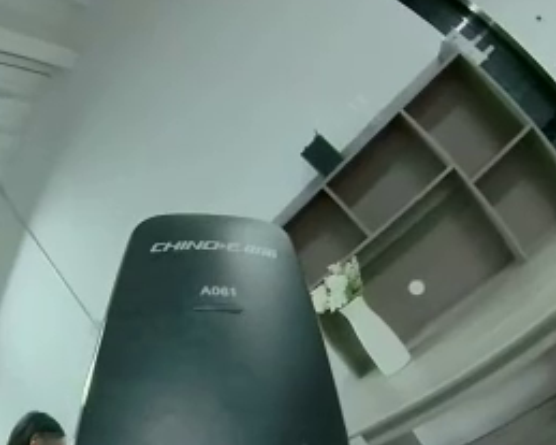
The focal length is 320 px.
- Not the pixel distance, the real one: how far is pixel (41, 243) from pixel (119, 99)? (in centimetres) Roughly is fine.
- ~94 cm
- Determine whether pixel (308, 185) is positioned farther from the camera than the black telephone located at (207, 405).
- yes
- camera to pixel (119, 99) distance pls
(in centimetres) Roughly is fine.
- I'd say 137 cm.
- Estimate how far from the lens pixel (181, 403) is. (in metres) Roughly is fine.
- Close to 0.07 m.
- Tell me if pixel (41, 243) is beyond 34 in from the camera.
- yes
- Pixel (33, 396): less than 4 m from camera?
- yes
